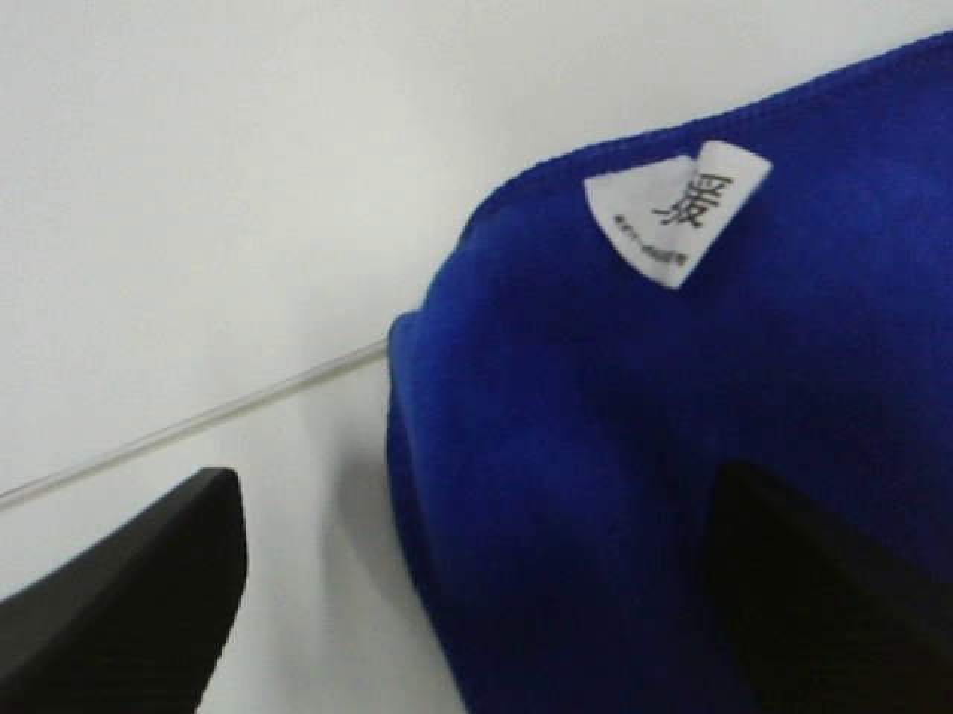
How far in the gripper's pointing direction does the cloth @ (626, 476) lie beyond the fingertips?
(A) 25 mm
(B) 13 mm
B

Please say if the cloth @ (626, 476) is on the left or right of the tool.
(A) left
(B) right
B

